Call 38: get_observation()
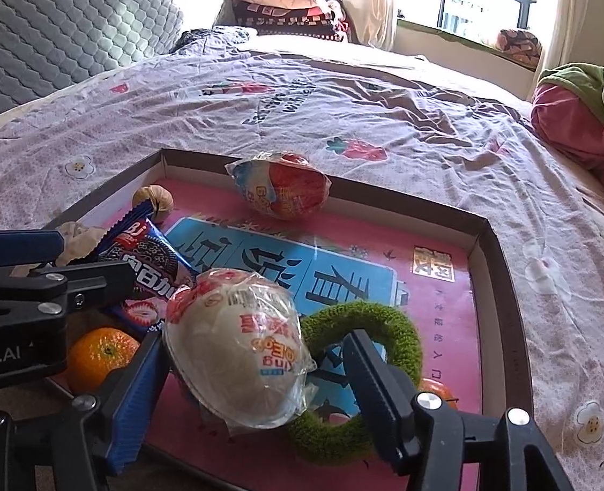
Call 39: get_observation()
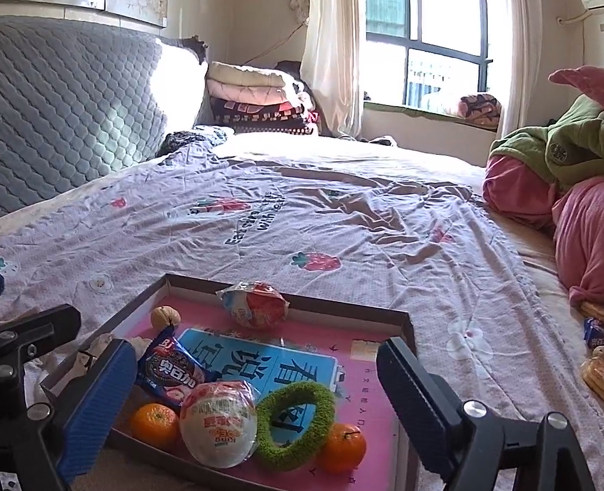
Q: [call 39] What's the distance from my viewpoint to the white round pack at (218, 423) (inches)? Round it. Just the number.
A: 7
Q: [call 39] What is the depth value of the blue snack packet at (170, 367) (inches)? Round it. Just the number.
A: 9
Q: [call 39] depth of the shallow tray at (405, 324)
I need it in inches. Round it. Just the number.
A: 13
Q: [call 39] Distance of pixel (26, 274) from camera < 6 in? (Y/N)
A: N
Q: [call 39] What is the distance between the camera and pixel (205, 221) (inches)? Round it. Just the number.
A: 23
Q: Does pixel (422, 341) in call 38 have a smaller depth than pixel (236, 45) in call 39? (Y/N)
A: Y
